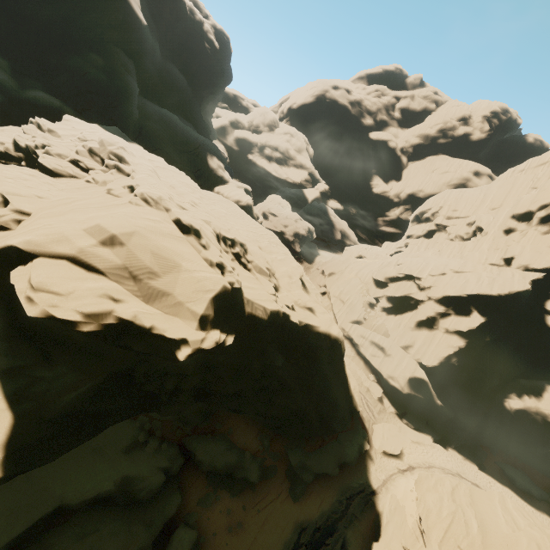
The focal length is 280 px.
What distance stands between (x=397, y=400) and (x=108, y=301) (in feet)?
116

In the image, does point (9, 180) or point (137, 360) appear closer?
point (137, 360)

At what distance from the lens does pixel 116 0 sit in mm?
31266

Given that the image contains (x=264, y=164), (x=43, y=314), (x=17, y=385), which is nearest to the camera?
(x=43, y=314)

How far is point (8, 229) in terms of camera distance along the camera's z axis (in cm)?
1111

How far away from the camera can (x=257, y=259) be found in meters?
20.4

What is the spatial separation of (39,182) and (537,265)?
48.7 meters

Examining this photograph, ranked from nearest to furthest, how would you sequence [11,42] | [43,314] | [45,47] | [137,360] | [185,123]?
1. [43,314]
2. [137,360]
3. [11,42]
4. [45,47]
5. [185,123]

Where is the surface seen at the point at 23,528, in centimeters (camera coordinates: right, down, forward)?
(-1193, 1205, 1305)

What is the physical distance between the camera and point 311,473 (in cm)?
2153

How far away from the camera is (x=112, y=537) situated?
15.5 metres

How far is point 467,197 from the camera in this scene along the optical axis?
5375cm

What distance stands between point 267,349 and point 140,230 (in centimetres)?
1022

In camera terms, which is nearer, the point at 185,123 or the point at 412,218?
the point at 185,123

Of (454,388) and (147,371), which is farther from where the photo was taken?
(454,388)

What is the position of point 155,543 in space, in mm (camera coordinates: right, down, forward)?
(-7074, 15961, 16344)

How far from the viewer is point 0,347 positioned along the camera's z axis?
332 inches

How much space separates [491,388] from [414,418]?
9.23m

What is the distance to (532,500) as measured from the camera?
28.3 m

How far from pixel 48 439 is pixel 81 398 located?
4.26ft

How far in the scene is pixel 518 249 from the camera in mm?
36969

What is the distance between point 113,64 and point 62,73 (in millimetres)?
5785

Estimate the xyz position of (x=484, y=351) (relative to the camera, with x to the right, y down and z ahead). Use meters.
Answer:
(24.15, 8.88, 31.73)
